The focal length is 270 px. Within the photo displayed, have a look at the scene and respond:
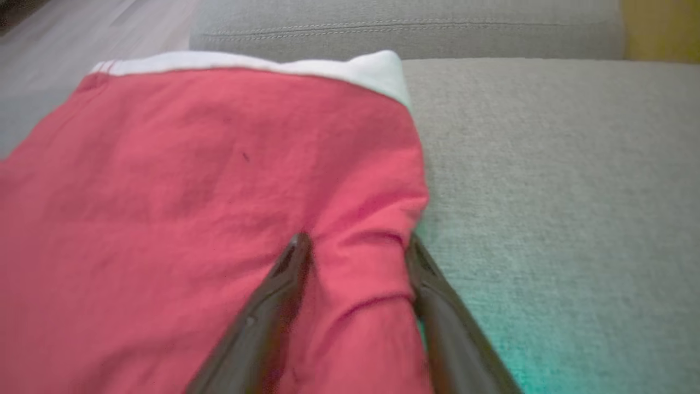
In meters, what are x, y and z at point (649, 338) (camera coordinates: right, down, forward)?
(0.090, 0.036, 0.076)

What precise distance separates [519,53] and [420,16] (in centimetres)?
11.9

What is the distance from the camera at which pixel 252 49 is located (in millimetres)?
324

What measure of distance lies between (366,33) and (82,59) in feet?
4.597

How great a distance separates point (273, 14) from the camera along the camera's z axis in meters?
0.309

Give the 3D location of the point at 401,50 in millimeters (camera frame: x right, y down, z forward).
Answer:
(58, -191, 303)

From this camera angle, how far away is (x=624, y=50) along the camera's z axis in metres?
0.289

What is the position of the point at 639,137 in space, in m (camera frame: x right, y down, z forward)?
(0.132, -0.038, 0.117)

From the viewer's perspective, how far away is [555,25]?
281 millimetres

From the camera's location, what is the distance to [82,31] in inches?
46.52

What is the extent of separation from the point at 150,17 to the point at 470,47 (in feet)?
4.930

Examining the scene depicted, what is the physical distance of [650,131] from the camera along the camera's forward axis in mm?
120

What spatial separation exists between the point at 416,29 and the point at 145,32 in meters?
1.337

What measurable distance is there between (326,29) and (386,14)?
0.226ft

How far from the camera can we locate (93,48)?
1072 mm

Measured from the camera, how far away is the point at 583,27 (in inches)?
11.06

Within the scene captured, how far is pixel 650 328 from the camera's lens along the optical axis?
0.077m

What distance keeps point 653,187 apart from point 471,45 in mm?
261
